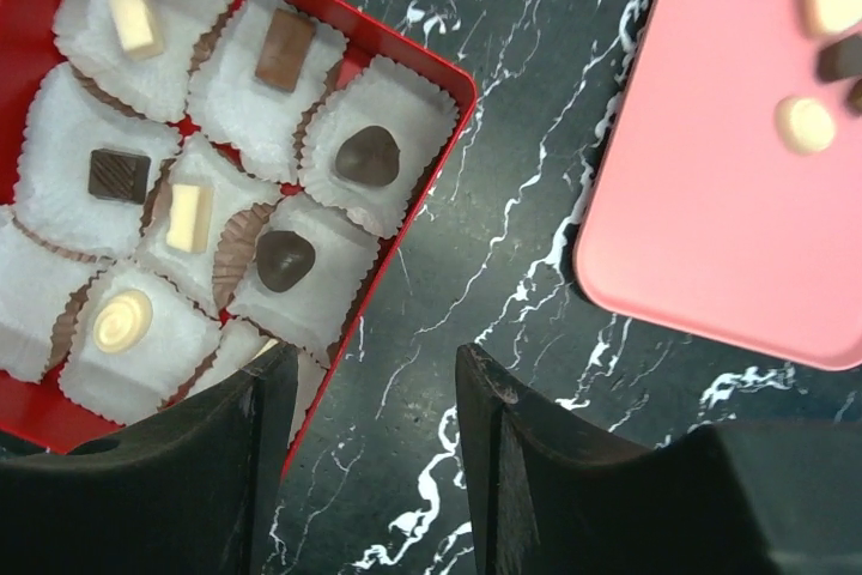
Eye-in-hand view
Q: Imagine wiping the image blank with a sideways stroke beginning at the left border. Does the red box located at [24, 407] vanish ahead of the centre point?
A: Yes.
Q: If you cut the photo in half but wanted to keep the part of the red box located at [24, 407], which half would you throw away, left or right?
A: Right.
